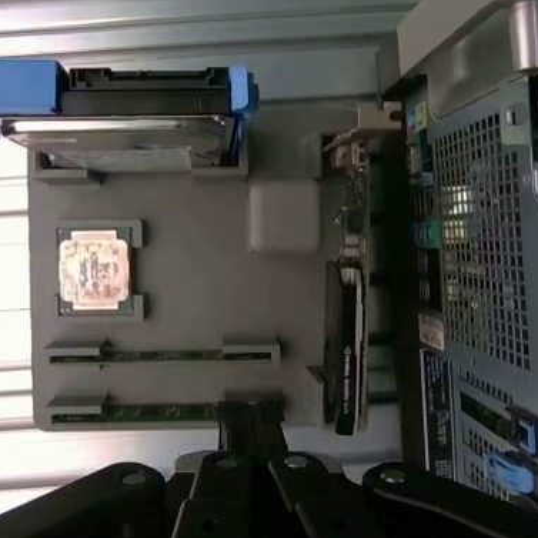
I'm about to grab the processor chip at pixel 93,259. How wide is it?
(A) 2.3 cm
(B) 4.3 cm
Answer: B
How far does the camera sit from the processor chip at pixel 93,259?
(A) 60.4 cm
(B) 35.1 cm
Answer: B
